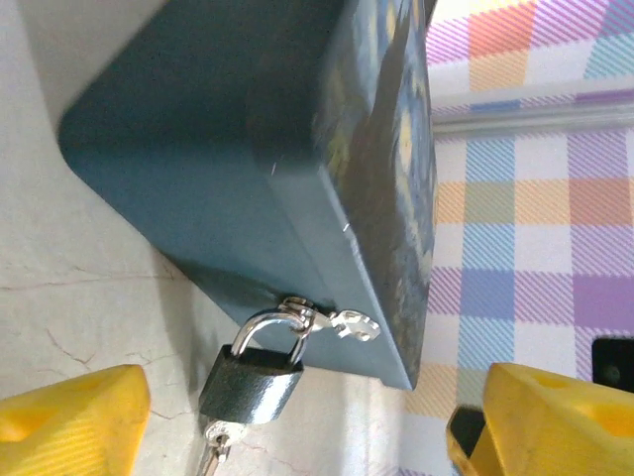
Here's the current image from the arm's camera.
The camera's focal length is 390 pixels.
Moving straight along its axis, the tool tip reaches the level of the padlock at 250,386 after 1.3in.
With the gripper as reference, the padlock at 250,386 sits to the left.
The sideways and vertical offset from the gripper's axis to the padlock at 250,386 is 0.9in to the left and 1.4in down.
